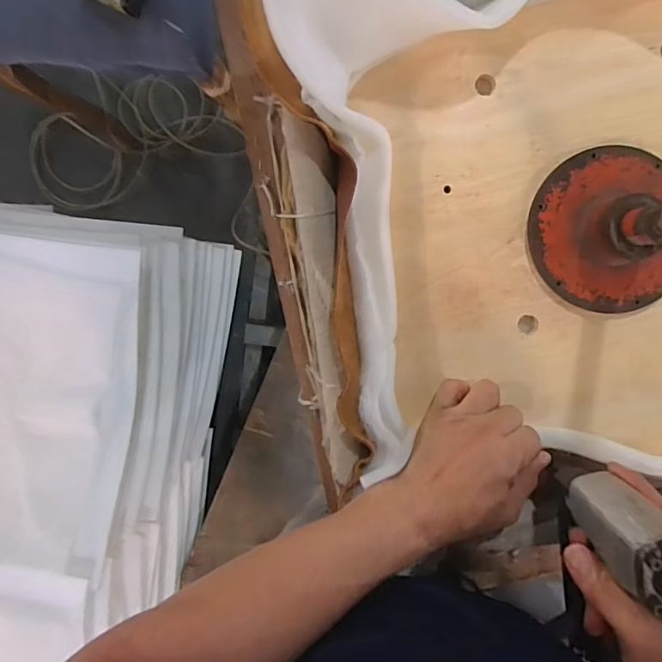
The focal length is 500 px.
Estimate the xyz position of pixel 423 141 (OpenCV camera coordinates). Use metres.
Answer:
(0.085, -0.171, 0.425)

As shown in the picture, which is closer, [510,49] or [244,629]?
[244,629]

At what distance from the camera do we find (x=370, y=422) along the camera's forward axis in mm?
426

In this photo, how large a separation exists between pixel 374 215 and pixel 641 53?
0.278 metres

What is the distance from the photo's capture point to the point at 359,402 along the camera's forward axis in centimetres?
43.0

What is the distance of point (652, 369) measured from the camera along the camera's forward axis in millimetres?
439

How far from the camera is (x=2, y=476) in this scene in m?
0.934

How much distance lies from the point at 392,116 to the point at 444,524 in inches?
13.48

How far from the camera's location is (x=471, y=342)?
0.451 metres

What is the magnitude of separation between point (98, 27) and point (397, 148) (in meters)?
0.648

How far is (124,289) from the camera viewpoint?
91.5cm

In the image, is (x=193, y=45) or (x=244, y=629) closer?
(x=244, y=629)

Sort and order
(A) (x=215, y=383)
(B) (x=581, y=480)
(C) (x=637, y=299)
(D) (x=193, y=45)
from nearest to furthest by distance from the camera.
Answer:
(B) (x=581, y=480) < (C) (x=637, y=299) < (D) (x=193, y=45) < (A) (x=215, y=383)

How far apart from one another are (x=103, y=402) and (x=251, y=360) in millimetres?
582

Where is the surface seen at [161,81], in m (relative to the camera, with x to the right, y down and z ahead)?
(-0.504, -0.752, 1.453)

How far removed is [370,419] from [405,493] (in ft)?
0.209

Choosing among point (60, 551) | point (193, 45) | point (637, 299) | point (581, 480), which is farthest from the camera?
point (60, 551)

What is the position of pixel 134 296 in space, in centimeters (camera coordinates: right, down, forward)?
(-34.8, -6.6, 91.5)

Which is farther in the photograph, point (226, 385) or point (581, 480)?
point (226, 385)

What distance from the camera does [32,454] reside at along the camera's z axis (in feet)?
3.050

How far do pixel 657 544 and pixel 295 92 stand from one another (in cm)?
40.9

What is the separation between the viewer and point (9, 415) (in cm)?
94.2

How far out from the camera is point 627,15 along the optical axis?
15.54 inches
